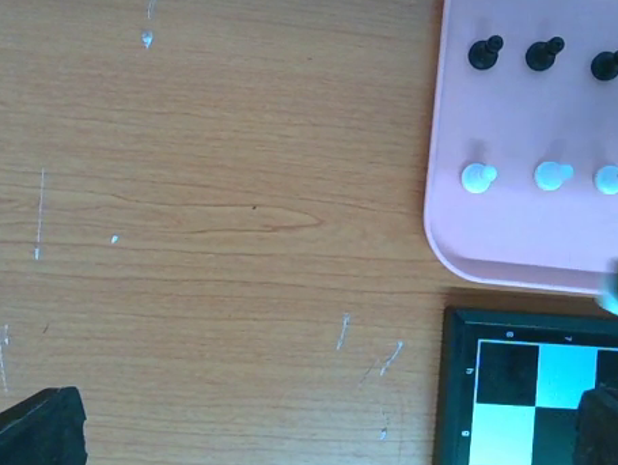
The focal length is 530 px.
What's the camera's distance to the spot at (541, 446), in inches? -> About 10.6 in.
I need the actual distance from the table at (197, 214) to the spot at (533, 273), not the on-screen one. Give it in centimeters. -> About 18.1 cm.
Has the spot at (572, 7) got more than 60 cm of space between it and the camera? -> No
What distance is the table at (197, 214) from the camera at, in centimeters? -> Maybe 28.2 cm.
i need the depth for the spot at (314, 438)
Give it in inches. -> The depth is 11.1 in.
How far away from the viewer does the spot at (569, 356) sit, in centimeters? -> I'd say 27.1 cm.
